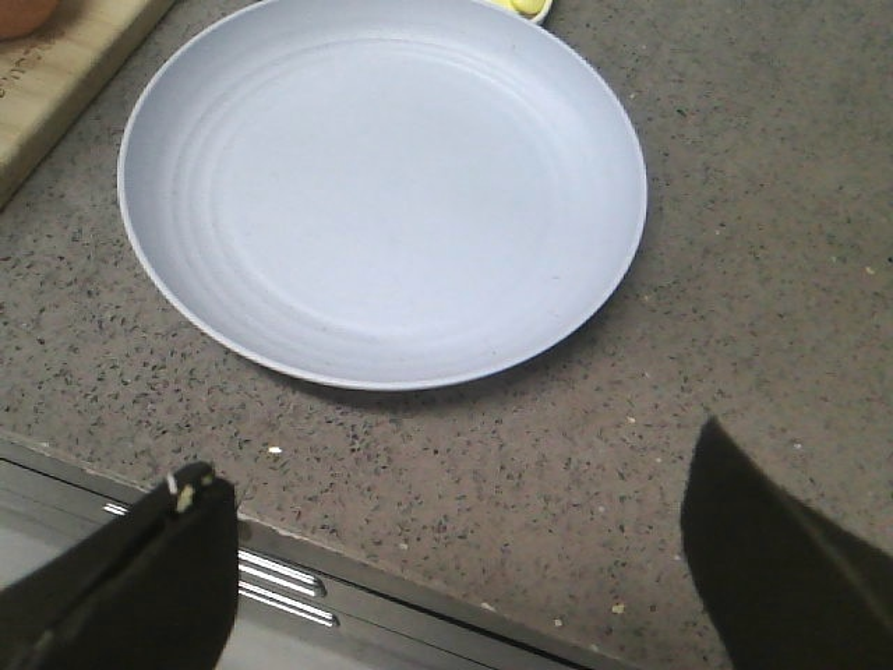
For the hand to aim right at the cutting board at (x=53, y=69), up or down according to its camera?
up

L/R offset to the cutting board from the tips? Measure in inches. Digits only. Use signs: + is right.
-7.6

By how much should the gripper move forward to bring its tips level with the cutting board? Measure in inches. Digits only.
10.1

